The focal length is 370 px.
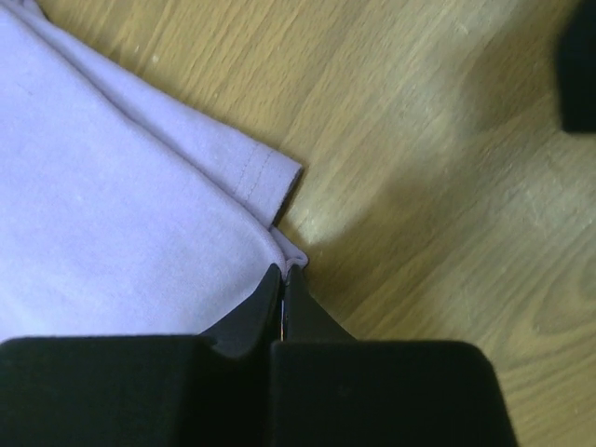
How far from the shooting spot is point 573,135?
11.8 cm

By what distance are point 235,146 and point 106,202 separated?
67 millimetres

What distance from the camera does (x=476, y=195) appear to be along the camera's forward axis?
0.129 meters

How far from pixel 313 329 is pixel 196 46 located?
5.13 inches

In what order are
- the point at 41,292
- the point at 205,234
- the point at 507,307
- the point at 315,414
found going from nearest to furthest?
the point at 315,414 < the point at 507,307 < the point at 205,234 < the point at 41,292

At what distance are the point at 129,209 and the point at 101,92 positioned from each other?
0.052 metres

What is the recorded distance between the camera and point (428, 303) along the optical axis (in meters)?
0.140

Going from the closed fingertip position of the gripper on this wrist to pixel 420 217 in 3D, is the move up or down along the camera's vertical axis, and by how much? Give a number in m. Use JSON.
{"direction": "up", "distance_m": 0.020}

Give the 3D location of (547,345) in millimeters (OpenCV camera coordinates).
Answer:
(89, 42, 130)

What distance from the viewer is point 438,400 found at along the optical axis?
30 millimetres

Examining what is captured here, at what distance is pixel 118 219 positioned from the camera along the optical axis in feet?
0.540

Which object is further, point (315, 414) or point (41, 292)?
point (41, 292)

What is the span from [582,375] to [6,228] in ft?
0.847

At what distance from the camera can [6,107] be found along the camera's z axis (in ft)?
0.545

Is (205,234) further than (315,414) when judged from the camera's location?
Yes

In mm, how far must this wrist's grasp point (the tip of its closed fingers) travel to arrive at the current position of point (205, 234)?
37

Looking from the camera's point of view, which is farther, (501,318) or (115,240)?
(115,240)

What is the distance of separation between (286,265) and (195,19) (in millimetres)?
110

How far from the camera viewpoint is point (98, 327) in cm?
17.9

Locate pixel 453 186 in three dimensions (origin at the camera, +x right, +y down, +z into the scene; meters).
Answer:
(0.055, -0.015, 0.131)

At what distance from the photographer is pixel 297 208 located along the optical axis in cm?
15.0

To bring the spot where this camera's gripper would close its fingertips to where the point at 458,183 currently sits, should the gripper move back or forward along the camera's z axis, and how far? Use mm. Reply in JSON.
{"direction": "back", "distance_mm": 19}

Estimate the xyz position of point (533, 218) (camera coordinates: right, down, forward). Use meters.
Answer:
(0.080, -0.004, 0.125)

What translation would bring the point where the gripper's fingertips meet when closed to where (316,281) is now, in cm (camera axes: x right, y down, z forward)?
(1.2, 0.6, 0.3)

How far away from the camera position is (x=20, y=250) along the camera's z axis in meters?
0.181

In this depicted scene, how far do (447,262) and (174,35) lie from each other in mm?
146

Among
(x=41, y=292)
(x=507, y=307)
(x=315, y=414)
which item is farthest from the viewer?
(x=41, y=292)
